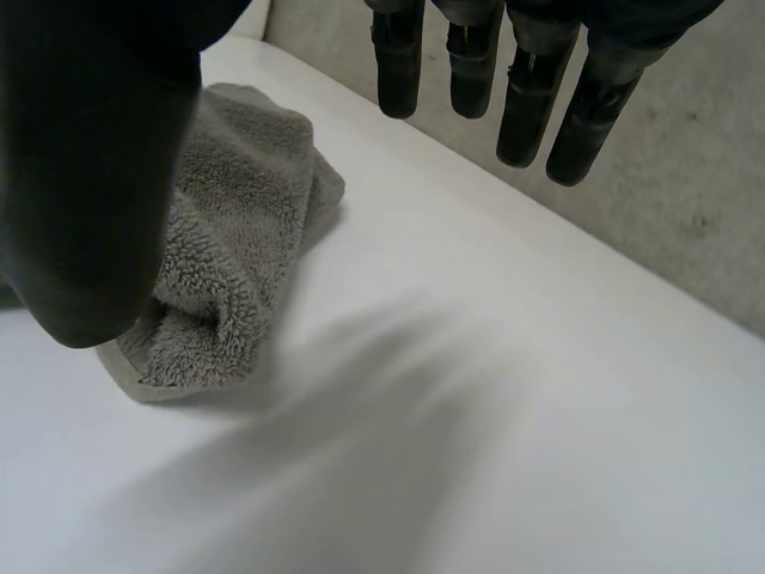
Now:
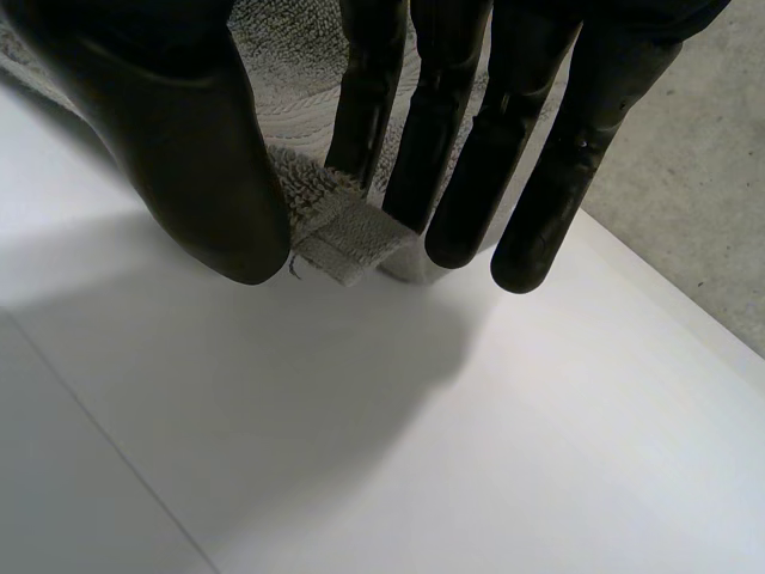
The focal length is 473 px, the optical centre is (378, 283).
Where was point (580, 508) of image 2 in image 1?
out of view
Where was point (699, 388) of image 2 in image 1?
out of view
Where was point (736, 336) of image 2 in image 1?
out of view
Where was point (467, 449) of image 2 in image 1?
out of view
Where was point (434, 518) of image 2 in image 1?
out of view
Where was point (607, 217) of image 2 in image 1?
[721, 303]
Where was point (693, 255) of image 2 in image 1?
out of view
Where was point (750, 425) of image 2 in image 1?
out of view
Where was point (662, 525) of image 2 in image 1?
out of view
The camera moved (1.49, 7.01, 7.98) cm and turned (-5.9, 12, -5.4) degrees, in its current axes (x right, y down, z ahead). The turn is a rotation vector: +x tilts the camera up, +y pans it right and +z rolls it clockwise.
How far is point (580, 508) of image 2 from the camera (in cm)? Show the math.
Same point in image 1: out of view, so can't triangulate
Estimated depth ~ 13.1 cm
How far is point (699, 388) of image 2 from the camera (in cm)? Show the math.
Same point in image 1: out of view, so can't triangulate
Estimated depth ~ 27.5 cm
